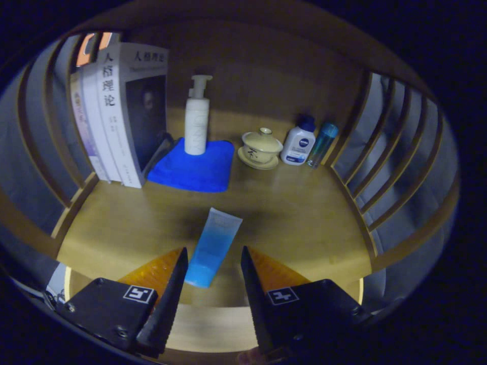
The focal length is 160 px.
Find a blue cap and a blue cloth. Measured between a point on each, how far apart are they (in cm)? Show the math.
Blue cap: at (307, 123), depth ≈ 27.1 cm
Blue cloth: at (185, 171), depth ≈ 26.3 cm
Offset across the image ≈ 25.9 cm
Depth offset = 27.1 - 26.3 = 0.8 cm
Straight-line distance = √(offset across the image² + depth offset²) = √(25.9² + 0.8²) = 25.9 cm
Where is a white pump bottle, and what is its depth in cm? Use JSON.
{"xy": [196, 118], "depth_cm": 26.5}
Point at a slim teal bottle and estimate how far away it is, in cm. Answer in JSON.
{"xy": [327, 135], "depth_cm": 28.6}
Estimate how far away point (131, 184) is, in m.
0.243
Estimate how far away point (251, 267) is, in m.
0.110
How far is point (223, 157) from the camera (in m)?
0.308
